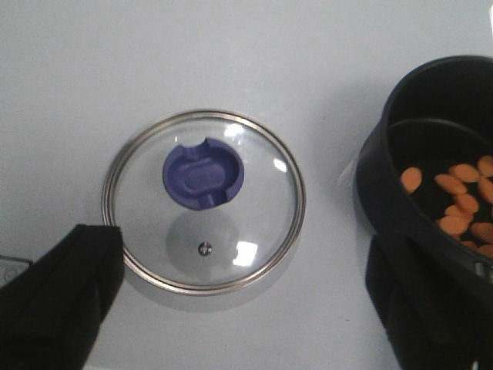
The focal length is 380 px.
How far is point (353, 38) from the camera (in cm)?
41.7
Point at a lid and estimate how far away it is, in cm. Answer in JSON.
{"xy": [204, 190], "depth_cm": 28.3}
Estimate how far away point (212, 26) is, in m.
0.417
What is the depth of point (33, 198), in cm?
32.7
